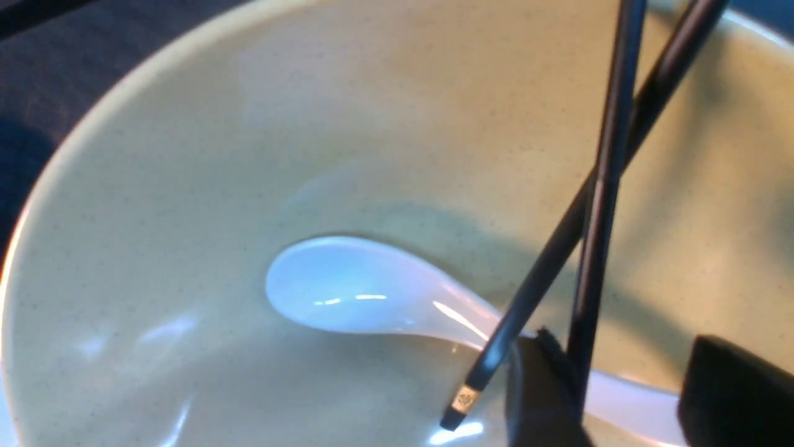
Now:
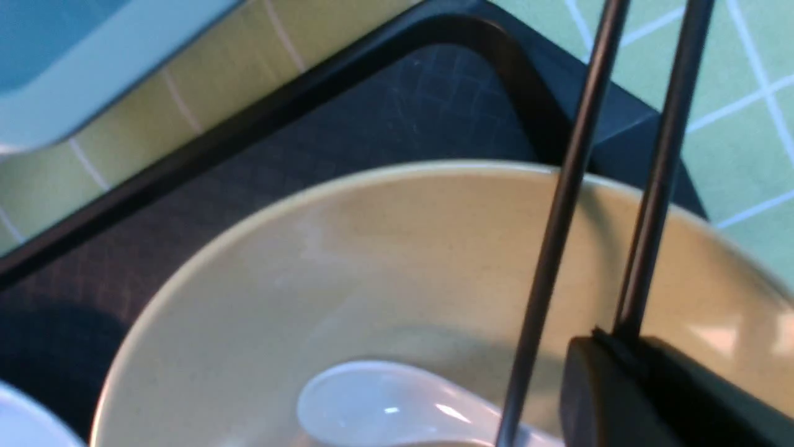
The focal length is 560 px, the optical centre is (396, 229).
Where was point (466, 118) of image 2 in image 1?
out of view
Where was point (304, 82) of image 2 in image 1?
out of view
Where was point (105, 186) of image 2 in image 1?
out of view
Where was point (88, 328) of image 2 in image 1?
[12, 148]
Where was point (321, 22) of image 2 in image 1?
out of view
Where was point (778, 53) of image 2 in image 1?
out of view
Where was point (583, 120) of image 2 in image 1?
out of view
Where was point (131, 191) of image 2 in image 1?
out of view
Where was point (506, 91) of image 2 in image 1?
out of view
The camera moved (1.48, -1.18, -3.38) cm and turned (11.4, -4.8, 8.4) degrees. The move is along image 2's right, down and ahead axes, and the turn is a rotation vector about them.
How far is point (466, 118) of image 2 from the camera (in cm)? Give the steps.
In image 1: out of view, so can't triangulate
Depth by eye ≈ 20.3 cm
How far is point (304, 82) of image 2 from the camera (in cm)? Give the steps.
In image 1: out of view, so can't triangulate
Depth by eye ≈ 19.9 cm
